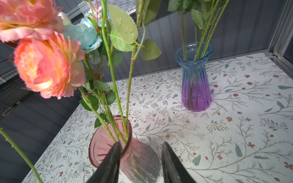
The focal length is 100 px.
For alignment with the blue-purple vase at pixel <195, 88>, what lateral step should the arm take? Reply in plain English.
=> 0.184 m right to line up with the blue-purple vase at pixel <195, 88>.
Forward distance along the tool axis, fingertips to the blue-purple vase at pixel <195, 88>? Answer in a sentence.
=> I'd say 0.239 m.
